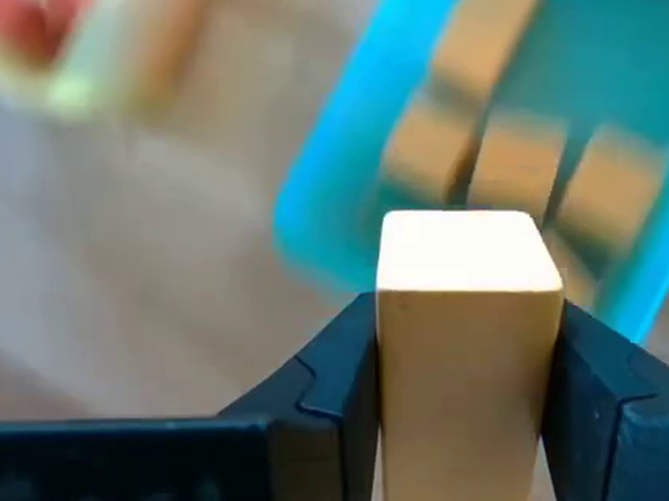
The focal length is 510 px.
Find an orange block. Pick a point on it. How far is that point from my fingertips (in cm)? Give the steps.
Where the fingertips would meet: at (451, 313), depth: about 10.9 cm
Orange block: at (462, 335), depth: about 8.1 cm
Ahead = object depth - fingertip depth = 8.1 - 10.9 = -2.8 cm
Right of the fingertips: about -0.1 cm
Down from the fingertips: about -0.1 cm
Total distance = sqrt(ahead^2 + right^2 + down^2) = sqrt((-2.8)^2 + (-0.1)^2 + (-0.1)^2) = 2.8 cm
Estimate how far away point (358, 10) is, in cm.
25.1
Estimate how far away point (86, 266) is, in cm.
27.3
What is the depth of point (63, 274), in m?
0.28
